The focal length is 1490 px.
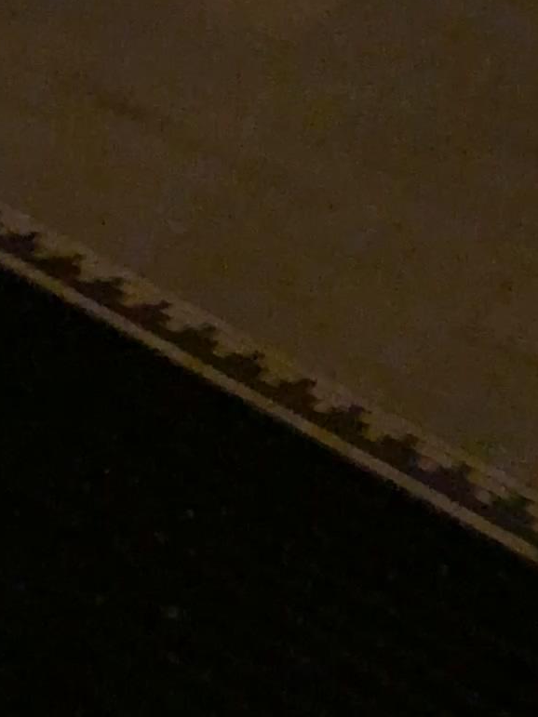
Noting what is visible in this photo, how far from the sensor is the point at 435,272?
2.04 m

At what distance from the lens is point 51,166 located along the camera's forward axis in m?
2.18

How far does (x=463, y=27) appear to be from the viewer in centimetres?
251

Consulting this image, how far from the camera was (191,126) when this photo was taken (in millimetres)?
2270

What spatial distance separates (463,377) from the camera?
1881 millimetres

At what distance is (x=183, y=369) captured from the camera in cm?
188
